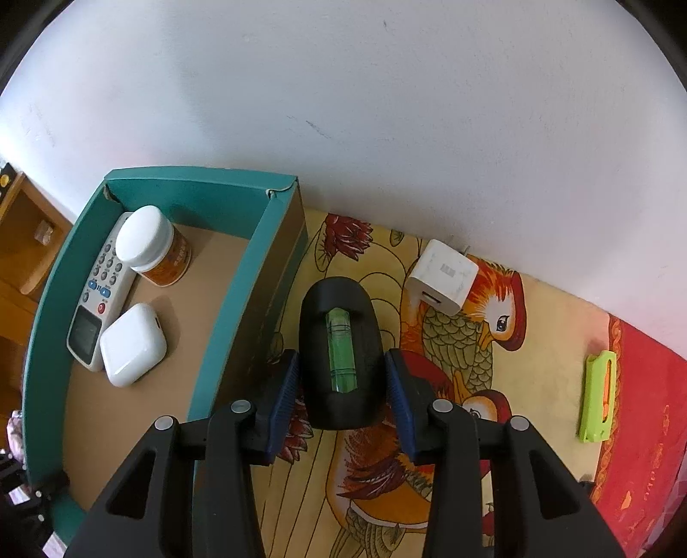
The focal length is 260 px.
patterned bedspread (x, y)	451,352
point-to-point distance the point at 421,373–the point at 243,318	9.4 centimeters
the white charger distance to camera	13.8 centimeters
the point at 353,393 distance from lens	9.9 centimeters
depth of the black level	10.5 centimeters
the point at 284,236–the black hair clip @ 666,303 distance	Not in frame
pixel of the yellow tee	Not visible
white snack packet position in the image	No white snack packet visible
